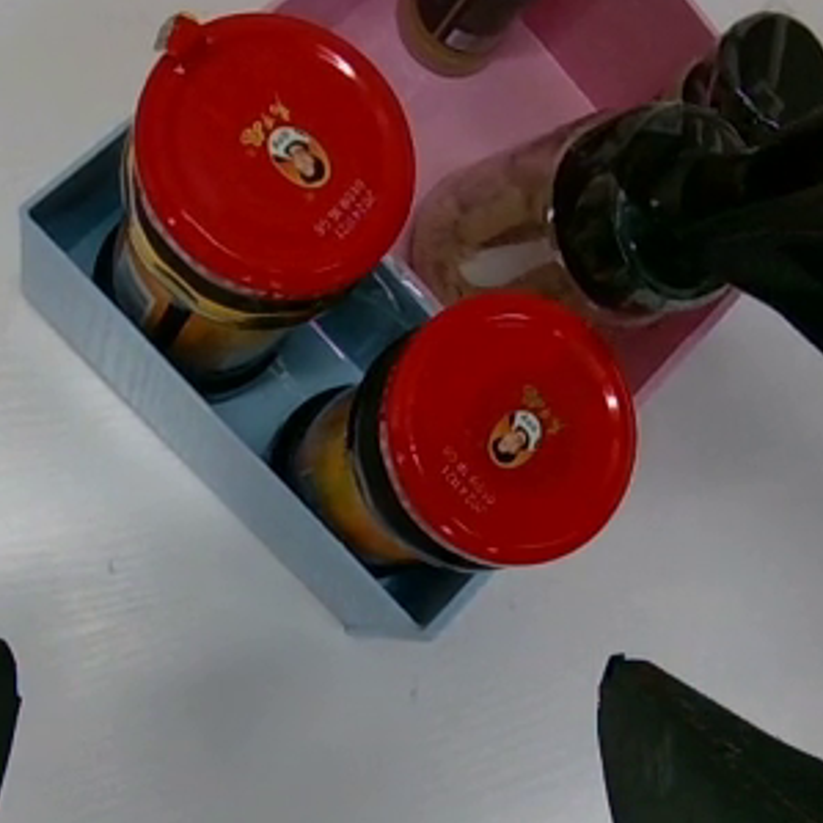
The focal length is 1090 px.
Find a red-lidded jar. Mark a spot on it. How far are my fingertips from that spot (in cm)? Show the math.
Where the fingertips would meet: at (300, 673), depth ≈ 14.9 cm
Red-lidded jar: at (268, 158), depth ≈ 24.0 cm
Forward = object depth - fingertip depth = 24.0 - 14.9 = 9.1 cm
Right of the fingertips ≈ -1.1 cm
Down from the fingertips ≈ -10.4 cm
Straight-line distance = √(forward² + right² + down²) = √(9.1² + (-1.1)² + (-10.4)²) = 13.9 cm
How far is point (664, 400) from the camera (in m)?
0.428
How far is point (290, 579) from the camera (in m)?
0.378
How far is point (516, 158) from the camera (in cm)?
33.2
